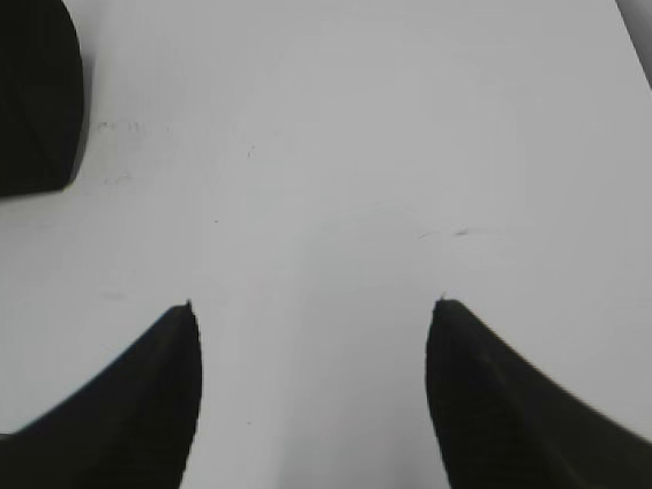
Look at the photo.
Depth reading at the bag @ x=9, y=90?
About 34.5 centimetres
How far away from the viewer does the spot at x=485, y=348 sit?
About 9.7 centimetres
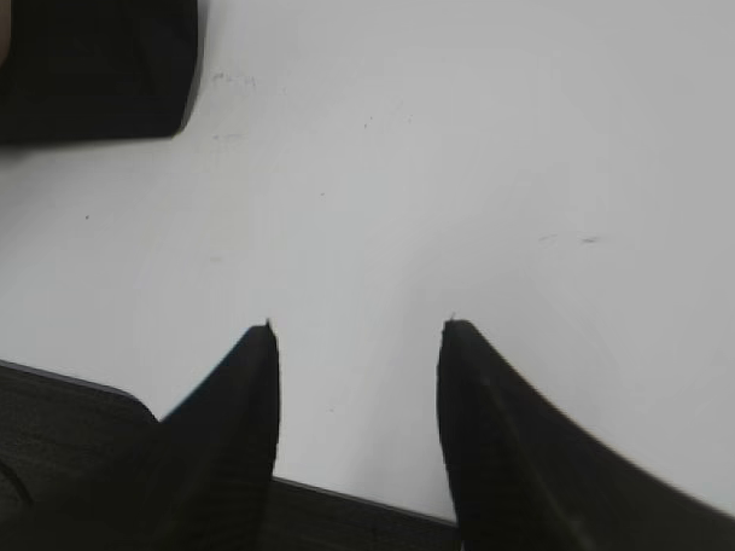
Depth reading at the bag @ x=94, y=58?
About 35.2 centimetres
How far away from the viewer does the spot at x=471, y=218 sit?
About 37.1 centimetres
